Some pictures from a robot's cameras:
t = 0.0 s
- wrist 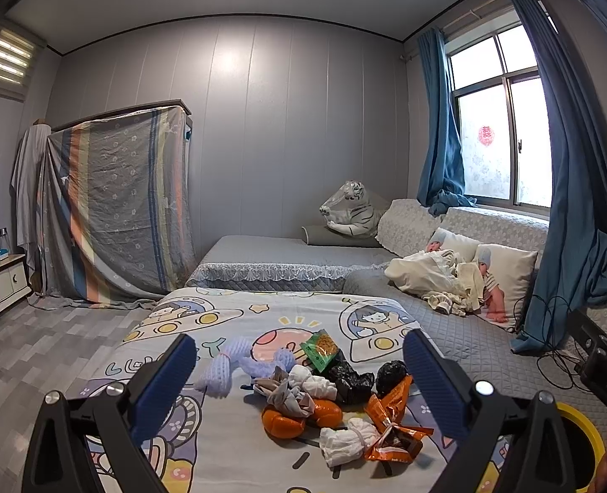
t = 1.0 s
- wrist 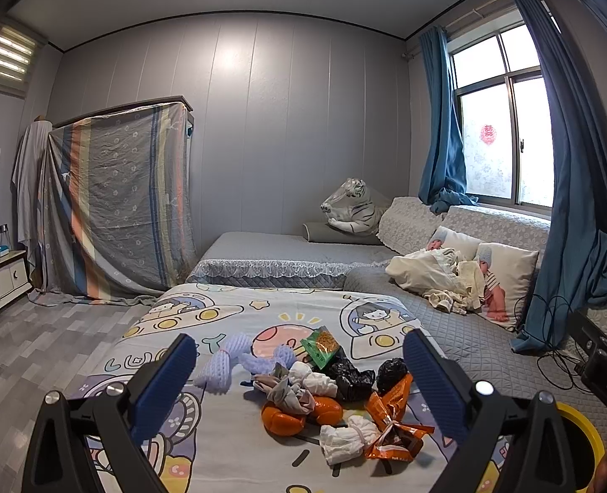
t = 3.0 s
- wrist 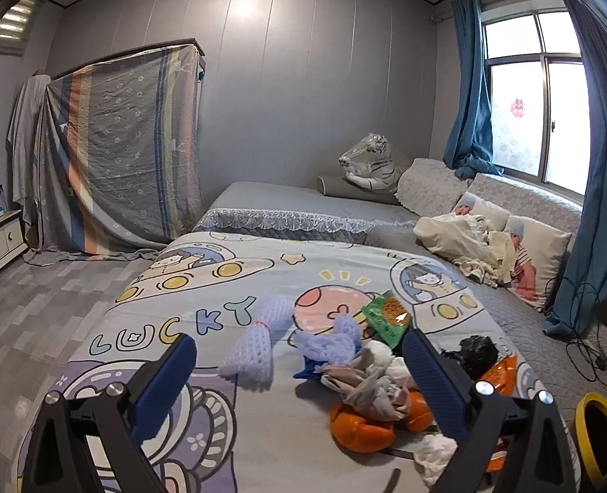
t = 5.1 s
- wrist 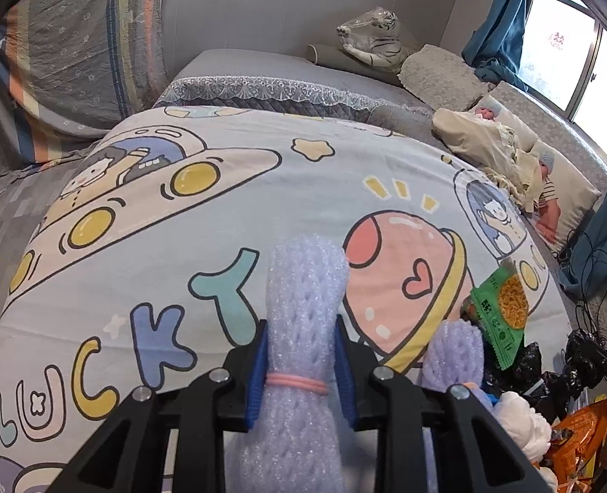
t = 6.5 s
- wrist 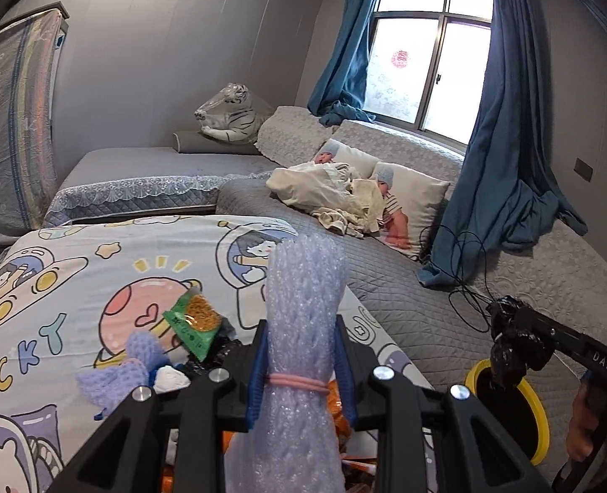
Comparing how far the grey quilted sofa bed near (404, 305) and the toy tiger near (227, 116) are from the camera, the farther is the toy tiger.
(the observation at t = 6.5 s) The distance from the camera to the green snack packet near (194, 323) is 27.7cm.
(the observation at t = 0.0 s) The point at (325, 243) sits 229.6cm from the camera.
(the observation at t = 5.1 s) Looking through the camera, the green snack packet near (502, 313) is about 16.1cm away.
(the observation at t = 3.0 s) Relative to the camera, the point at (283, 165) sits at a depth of 225.5cm.
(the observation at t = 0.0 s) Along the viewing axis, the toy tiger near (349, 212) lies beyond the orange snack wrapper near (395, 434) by 213.2cm.
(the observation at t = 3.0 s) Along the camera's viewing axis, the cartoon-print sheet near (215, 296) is 39.7cm out.
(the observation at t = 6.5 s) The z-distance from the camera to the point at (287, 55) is 201.9cm.
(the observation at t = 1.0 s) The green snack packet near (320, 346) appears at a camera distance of 45.4cm.
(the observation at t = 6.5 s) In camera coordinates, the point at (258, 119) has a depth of 203.8cm.
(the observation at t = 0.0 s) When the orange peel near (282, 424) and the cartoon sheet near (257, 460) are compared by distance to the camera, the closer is the cartoon sheet.
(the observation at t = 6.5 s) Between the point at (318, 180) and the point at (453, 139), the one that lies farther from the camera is the point at (453, 139).
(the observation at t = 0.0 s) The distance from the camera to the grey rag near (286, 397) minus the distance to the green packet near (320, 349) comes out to -15.4cm.
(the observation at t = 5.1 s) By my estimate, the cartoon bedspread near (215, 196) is 21.5cm from the camera.
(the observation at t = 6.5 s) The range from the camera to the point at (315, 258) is 11.8cm.
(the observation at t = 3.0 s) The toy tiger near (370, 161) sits 212.9cm from the camera.
